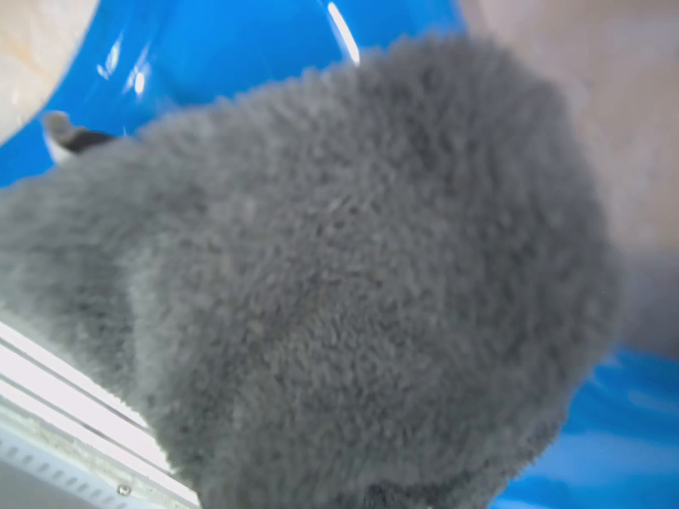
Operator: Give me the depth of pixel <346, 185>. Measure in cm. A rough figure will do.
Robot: around 7 cm
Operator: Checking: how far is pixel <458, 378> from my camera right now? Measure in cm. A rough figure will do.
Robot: around 7 cm
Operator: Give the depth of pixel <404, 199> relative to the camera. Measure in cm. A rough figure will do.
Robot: around 7 cm
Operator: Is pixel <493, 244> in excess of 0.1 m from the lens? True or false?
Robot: false
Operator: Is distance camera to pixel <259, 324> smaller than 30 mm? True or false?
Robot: false
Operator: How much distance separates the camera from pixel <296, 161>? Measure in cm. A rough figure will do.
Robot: around 7 cm
